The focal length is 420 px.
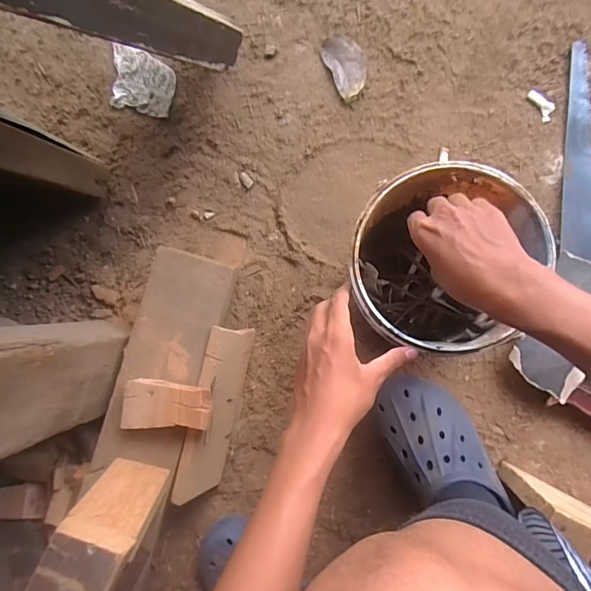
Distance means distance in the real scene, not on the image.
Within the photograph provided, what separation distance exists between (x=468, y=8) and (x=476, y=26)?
27 millimetres

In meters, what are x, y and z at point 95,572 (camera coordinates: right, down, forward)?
(-0.170, 0.236, 0.356)

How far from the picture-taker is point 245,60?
2.015ft

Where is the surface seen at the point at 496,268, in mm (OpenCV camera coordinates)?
(155, -21, 322)

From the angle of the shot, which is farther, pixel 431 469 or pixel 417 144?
pixel 417 144

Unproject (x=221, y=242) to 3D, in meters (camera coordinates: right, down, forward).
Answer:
(-0.109, -0.077, 0.615)

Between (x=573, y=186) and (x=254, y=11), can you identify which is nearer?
(x=573, y=186)

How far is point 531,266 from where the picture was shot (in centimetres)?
31.3

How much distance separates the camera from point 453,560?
161 mm

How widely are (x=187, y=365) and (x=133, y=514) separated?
17.4 centimetres

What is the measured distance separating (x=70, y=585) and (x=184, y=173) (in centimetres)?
50.9

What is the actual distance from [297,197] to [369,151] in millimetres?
120

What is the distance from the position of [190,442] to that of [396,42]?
0.61 meters

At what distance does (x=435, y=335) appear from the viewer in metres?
0.49

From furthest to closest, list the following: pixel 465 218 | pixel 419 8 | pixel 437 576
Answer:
pixel 419 8 → pixel 465 218 → pixel 437 576

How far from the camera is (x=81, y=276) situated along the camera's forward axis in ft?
2.10

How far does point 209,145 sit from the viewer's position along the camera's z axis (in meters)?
0.62

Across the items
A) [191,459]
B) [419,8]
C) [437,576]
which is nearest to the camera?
[437,576]

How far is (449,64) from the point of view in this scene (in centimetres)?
57.5

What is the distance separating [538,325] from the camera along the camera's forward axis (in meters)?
0.30

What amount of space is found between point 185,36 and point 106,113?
25.4 cm

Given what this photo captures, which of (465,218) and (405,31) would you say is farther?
(405,31)

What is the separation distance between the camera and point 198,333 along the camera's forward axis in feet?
1.75
